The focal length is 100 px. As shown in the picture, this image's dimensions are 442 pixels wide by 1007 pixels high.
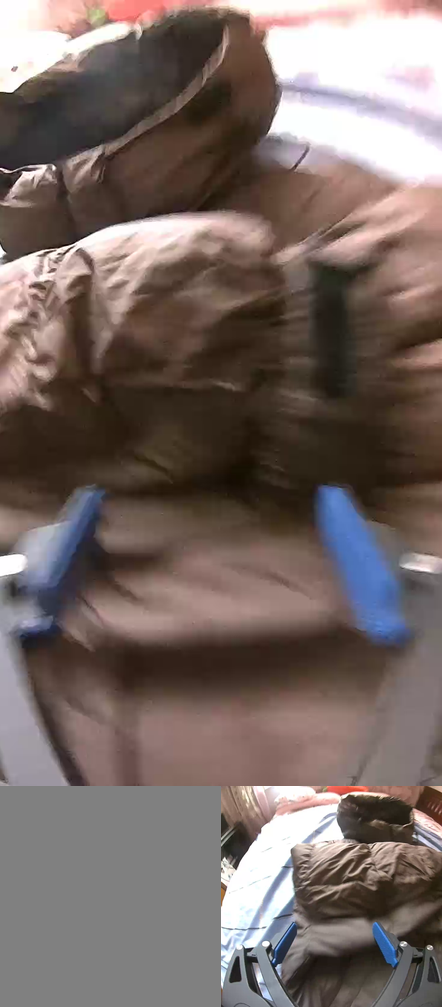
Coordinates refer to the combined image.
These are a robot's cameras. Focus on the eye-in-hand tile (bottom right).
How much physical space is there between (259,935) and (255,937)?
0.060 ft

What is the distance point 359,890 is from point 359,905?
2.1 centimetres

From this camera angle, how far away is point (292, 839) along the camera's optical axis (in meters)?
0.42

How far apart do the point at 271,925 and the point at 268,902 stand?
2.94 inches

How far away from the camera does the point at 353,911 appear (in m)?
0.14

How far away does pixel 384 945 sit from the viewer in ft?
0.25

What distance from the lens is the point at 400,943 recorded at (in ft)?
0.21

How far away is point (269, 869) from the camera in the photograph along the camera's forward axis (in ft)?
1.12

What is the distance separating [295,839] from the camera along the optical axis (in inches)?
16.34

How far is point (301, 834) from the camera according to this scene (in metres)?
0.43

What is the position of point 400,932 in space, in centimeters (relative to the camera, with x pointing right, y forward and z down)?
(8.6, 10.5, 4.6)

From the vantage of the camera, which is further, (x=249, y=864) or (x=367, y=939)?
(x=249, y=864)

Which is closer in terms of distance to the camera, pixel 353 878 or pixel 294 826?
pixel 353 878

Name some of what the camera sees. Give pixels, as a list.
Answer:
- brown puffer jacket [368,874]

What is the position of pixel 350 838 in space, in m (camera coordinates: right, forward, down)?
(0.057, 0.283, -0.178)

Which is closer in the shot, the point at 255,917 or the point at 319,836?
the point at 255,917

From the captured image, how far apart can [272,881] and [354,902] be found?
0.940 feet

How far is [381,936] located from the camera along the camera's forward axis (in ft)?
0.28
